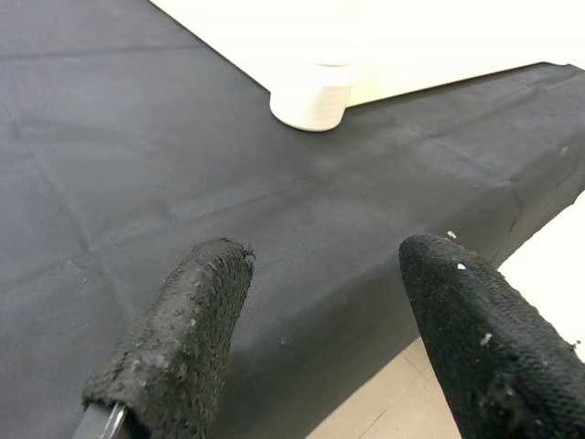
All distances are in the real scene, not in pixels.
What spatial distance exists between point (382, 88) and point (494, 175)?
0.403 ft

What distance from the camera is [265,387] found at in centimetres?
14.9

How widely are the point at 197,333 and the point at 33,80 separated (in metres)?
0.276

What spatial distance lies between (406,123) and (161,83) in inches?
8.01

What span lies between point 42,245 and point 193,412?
0.134 meters

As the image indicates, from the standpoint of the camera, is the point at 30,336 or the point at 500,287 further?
the point at 30,336

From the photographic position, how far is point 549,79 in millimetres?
509

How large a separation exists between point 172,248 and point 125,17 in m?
0.312

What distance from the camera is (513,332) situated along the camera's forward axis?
6.1cm

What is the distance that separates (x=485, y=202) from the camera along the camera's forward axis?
0.265 m

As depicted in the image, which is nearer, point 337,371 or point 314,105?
point 337,371

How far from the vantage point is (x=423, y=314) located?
0.289 ft

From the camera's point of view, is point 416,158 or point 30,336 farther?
point 416,158

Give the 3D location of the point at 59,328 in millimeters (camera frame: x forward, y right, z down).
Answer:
(134, -87, 39)

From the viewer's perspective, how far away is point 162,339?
0.195 feet

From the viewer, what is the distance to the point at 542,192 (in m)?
0.327

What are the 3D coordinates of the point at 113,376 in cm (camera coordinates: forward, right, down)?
(5.5, -2.7, 2.3)

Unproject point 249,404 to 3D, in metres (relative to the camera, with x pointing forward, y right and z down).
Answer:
(0.144, -0.019, 0.071)

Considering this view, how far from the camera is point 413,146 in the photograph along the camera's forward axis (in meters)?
0.293

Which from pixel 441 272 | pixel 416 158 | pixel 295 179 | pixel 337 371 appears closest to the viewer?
pixel 441 272

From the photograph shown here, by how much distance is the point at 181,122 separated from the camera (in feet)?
0.829

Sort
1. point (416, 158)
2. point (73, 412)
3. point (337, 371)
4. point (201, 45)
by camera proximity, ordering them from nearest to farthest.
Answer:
point (73, 412) < point (337, 371) < point (416, 158) < point (201, 45)

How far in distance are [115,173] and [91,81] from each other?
0.367 feet
